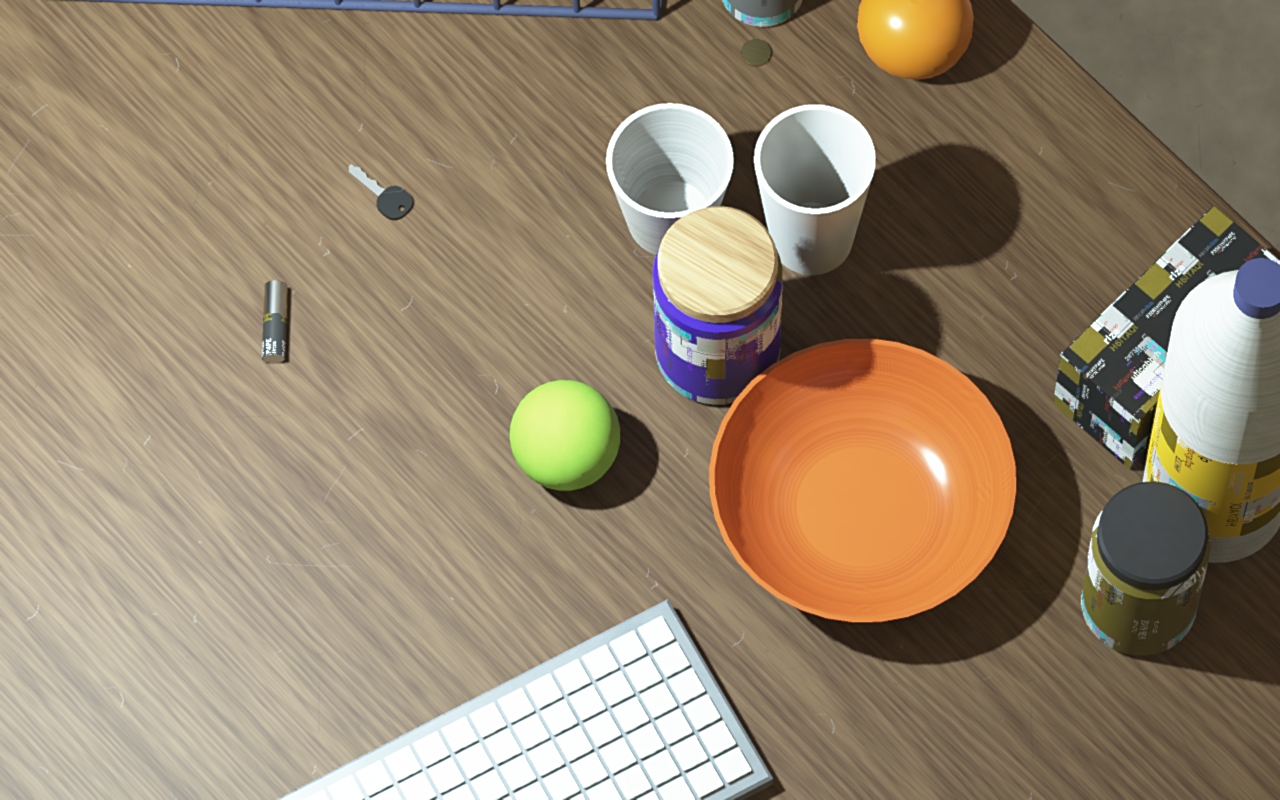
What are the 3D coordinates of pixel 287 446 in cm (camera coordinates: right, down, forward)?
(-21.5, 2.8, 326.4)

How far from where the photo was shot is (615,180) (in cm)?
324.1

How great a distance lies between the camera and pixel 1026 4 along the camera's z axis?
4335mm

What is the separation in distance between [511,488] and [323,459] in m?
0.12

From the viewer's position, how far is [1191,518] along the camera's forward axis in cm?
310.8

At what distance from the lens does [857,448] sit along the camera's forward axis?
3.25 m

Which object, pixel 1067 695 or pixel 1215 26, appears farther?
pixel 1215 26

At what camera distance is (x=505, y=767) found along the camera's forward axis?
3162 millimetres

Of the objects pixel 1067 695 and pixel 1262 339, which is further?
pixel 1067 695

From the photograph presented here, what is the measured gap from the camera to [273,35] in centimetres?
337.5

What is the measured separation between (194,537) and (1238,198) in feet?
4.24

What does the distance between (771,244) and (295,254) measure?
328 mm

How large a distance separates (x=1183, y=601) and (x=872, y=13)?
438 millimetres

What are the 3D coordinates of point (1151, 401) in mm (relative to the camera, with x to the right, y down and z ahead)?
(305, 1, 3184)

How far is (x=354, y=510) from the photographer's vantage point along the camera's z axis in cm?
324.6

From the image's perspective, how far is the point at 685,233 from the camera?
3.17 meters
